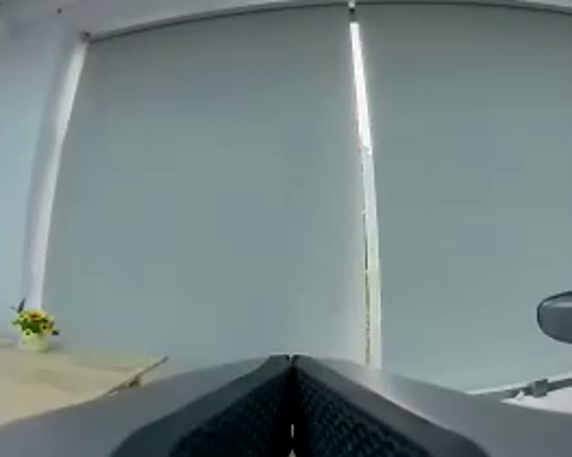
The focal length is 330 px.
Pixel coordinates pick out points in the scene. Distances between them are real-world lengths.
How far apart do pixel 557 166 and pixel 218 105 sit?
178.3 cm

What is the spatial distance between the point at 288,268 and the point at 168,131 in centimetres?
95.7

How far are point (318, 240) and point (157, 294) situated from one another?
0.83 meters

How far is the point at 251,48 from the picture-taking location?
1.64 meters

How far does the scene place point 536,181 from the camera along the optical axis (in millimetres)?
1362

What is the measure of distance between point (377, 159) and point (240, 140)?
0.68m

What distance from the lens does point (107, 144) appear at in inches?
66.58

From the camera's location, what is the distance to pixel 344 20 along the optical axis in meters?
1.59

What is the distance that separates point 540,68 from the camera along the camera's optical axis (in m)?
1.40

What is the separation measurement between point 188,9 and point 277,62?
2.183ft

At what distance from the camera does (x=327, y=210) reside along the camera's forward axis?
1515 mm

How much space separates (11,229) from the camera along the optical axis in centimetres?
151.5

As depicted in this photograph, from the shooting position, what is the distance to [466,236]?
54.58 inches

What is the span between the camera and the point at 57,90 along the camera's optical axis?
1659 millimetres

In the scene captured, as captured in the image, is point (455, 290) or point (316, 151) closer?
point (455, 290)

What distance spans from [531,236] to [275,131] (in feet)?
4.41

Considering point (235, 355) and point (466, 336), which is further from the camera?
point (235, 355)

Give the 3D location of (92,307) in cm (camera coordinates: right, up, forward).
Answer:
(-102.9, -44.0, 160.8)

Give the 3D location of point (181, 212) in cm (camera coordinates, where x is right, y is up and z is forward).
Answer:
(-52.1, 7.7, 159.7)

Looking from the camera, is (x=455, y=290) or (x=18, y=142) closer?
(x=455, y=290)

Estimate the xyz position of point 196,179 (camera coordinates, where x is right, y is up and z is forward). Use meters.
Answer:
(-0.448, 0.242, 1.603)
